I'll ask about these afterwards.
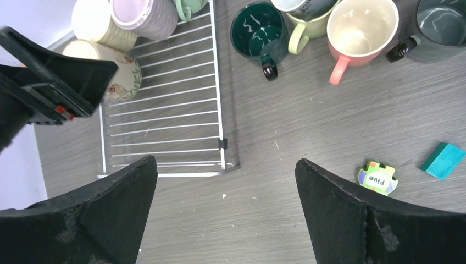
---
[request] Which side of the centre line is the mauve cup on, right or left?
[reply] Left.
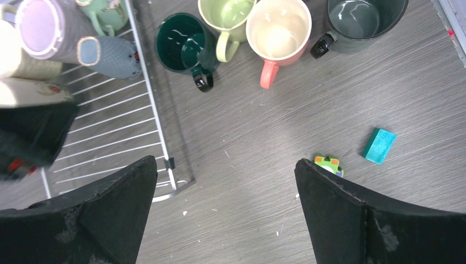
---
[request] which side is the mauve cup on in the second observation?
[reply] Left.
